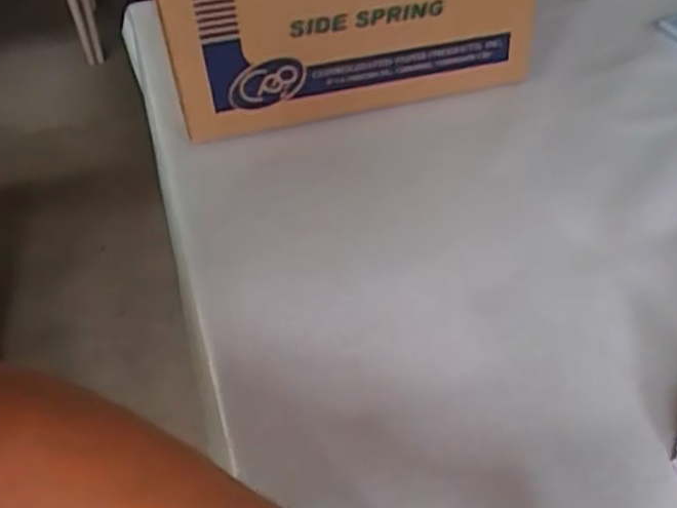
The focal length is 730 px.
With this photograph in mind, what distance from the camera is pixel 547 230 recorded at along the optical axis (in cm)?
51.6

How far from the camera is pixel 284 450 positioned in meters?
0.405

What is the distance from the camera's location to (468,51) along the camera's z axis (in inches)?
25.71

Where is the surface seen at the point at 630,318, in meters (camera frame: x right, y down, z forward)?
(0.187, 0.042, 0.454)

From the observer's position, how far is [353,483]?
0.390 meters

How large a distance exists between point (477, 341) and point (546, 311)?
5.1 cm

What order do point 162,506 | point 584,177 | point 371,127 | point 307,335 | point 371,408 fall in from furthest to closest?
1. point 371,127
2. point 584,177
3. point 307,335
4. point 371,408
5. point 162,506

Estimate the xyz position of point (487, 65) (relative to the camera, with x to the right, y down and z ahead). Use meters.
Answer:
(0.140, -0.178, 0.672)

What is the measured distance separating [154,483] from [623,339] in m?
0.296

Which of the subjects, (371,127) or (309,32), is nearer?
(309,32)

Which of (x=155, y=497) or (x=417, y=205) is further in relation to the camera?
(x=417, y=205)

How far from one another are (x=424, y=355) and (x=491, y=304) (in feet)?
0.216

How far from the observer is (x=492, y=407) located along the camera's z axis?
1.349 feet

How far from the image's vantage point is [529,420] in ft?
1.309

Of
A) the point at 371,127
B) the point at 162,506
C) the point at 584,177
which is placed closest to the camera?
the point at 162,506

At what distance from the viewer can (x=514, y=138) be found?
0.644 metres

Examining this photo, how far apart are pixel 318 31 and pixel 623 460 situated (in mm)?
404

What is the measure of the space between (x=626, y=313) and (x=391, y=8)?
320 mm

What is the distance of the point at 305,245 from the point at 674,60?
0.449 meters

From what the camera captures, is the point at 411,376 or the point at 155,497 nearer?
the point at 155,497

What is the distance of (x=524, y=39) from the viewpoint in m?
0.658

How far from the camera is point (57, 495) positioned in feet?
0.858

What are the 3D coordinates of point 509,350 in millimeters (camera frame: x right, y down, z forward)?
(105, 59, 444)
